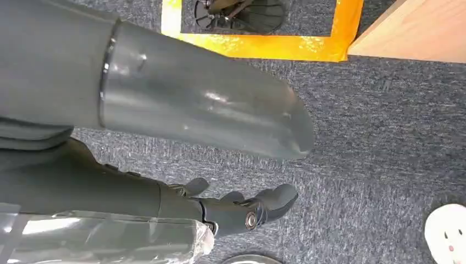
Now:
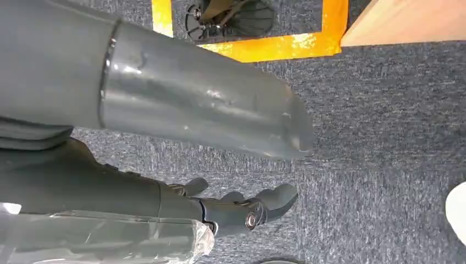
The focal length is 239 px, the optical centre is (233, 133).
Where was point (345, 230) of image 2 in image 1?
[326, 235]
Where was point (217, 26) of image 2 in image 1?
[226, 18]
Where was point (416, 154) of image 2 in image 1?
[405, 171]
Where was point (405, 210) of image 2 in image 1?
[386, 223]
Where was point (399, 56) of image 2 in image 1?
[404, 72]
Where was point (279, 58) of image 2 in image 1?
[284, 58]
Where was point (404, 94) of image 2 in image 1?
[402, 110]
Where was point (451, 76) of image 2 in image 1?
[453, 99]
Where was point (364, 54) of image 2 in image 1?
[369, 65]
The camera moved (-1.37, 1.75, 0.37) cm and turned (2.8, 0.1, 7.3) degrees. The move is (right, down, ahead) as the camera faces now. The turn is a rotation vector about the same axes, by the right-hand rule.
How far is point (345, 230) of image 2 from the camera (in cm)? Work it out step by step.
Same point in image 1: (326, 235)
Lens distortion: small
With the camera's turn undone = (326, 235) rotated by (-2.8, -0.1, -7.3) degrees = (341, 236)
Shift in y = 236 - 230 = 6 px, too small to triangulate
Estimated depth: about 68.8 cm
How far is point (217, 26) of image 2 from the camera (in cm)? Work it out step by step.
Same point in image 1: (226, 18)
Lens distortion: small
With the camera's turn undone = (226, 18) rotated by (-2.8, -0.1, -7.3) degrees = (212, 34)
Shift in y = 34 - 26 = 8 px, too small to triangulate
Estimated depth: about 63.0 cm
